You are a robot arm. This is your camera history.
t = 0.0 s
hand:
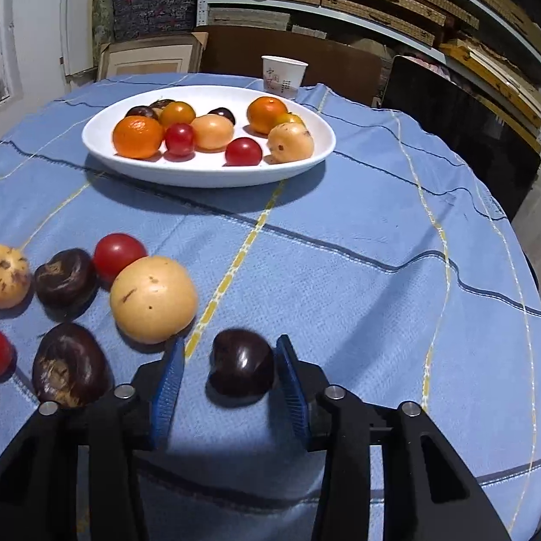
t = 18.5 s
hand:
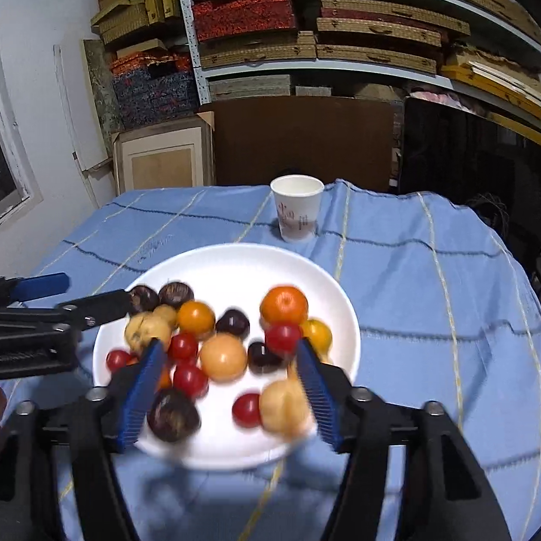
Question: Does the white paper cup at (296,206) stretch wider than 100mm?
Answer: No.

